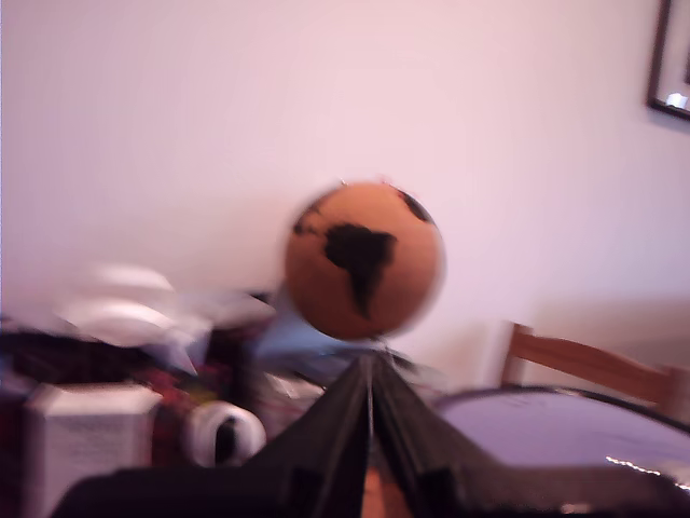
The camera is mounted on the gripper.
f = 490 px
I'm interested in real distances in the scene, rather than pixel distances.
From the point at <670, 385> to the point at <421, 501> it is 78 centimeters.
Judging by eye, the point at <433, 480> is 6 centimeters from the camera.
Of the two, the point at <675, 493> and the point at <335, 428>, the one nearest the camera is the point at <675, 493>.
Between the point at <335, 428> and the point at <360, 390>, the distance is 2 centimeters.
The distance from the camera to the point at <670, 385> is 70 centimeters.
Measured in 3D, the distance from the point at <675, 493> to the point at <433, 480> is 3 centimeters.
